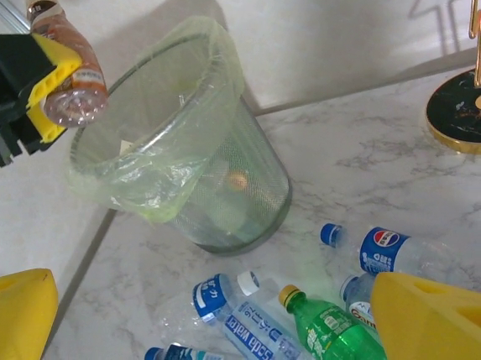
Q: Along the gripper frame's vertical axis, how far is the green bottle at x=328, y=331 from where the gripper points?
[A] 24 centimeters down
[B] 24 centimeters up
A: [A] 24 centimeters down
Q: Does the blue Pepsi label at x=381, y=246 appear on the left or right relative to the tool tip?
[A] left
[B] right
A: [B] right
Q: For the green bottle at x=328, y=331, what's the left/right correction for the gripper?
[A] 12 centimeters right
[B] 12 centimeters left
A: [A] 12 centimeters right
